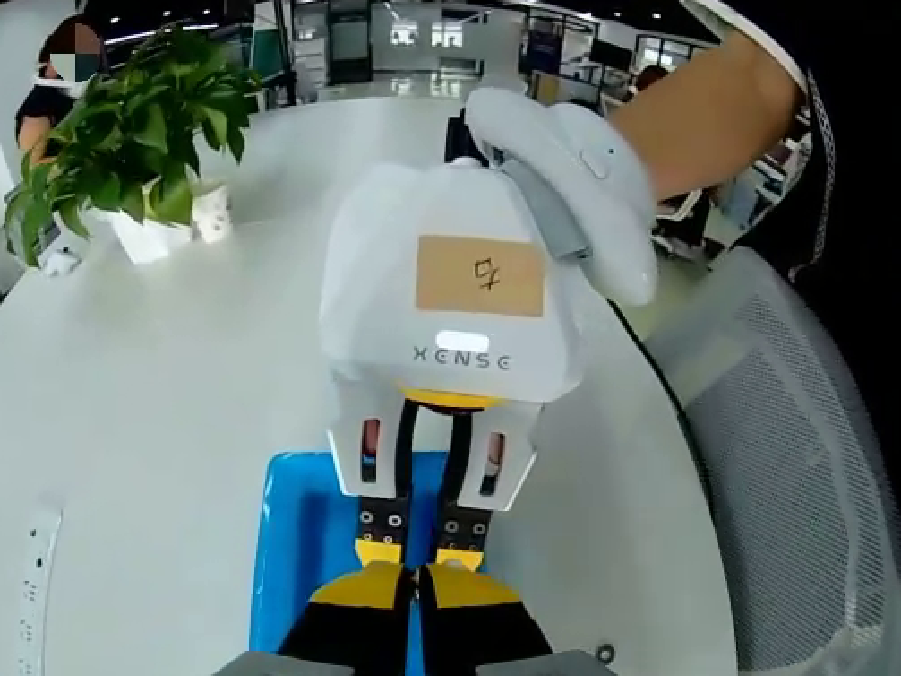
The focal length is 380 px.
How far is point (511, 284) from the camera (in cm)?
6.9
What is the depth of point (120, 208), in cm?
30.2
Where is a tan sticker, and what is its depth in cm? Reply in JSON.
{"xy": [466, 275], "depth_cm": 7.0}
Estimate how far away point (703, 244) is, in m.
1.693
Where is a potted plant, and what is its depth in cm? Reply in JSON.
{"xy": [128, 164], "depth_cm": 29.0}
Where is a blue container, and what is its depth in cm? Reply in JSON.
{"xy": [307, 528], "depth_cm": 23.2}
